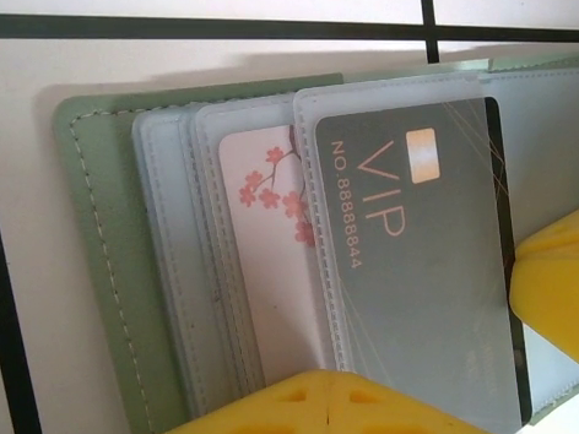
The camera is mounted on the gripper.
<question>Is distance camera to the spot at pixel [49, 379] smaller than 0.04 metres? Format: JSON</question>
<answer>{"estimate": false}</answer>
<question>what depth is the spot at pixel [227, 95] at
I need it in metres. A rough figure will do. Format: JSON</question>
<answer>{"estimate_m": 0.10}</answer>
